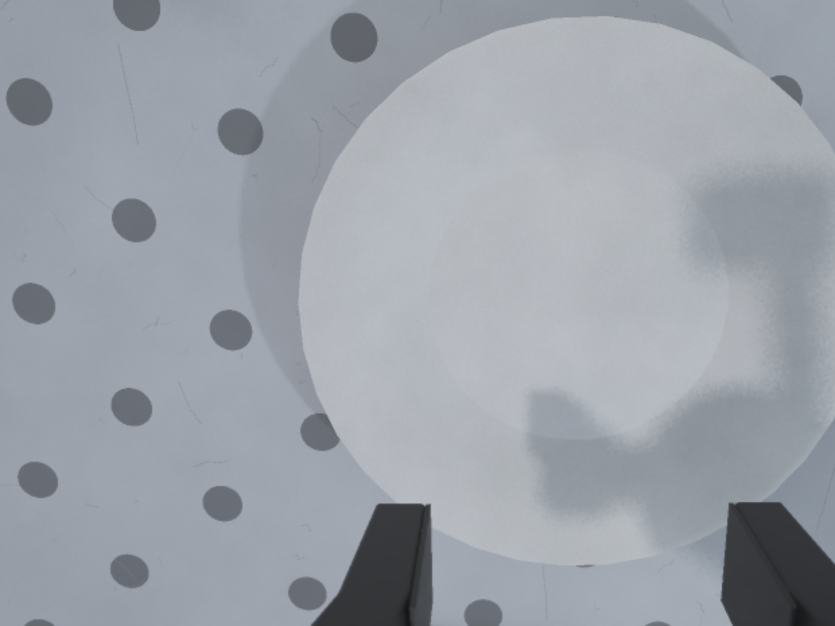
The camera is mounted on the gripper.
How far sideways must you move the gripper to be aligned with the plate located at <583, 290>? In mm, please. 14 millimeters to the right
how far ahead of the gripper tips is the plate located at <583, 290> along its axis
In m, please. 0.116 meters
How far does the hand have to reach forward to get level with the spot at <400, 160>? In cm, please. 10.6 centimeters
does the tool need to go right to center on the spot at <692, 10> Yes
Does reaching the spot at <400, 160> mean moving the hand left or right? Left
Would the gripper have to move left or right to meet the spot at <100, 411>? Left
